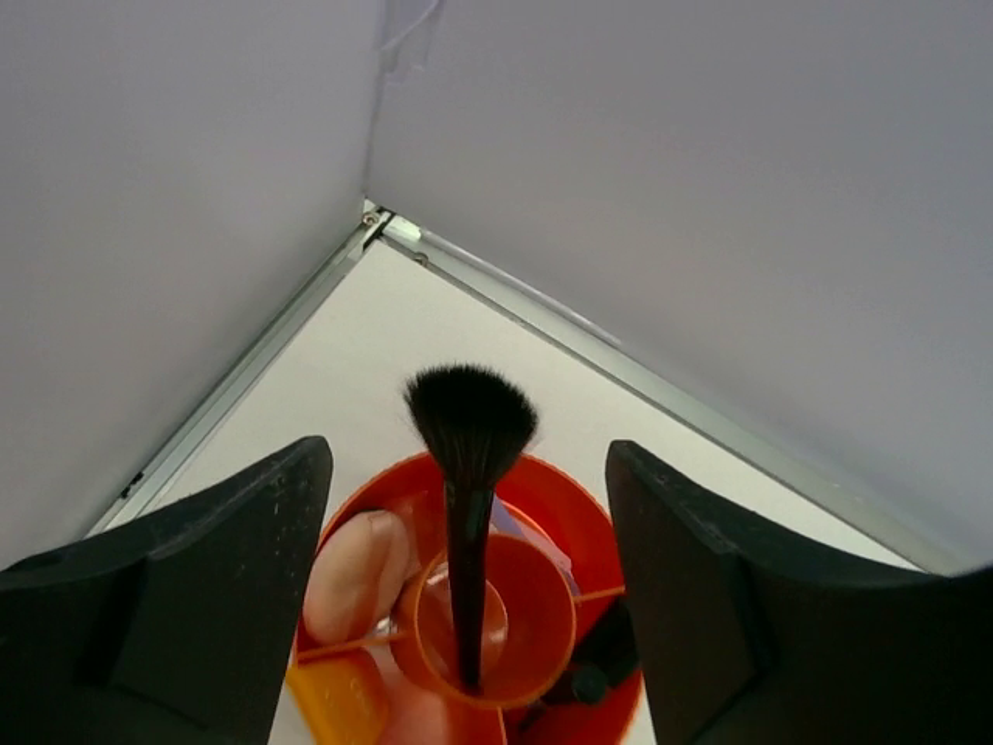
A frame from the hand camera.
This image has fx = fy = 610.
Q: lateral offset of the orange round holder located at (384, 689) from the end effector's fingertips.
Left by 4.0 cm

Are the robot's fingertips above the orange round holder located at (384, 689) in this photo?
Yes

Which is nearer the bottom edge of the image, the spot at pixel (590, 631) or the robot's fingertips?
The spot at pixel (590, 631)

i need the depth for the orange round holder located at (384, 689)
25.8 cm

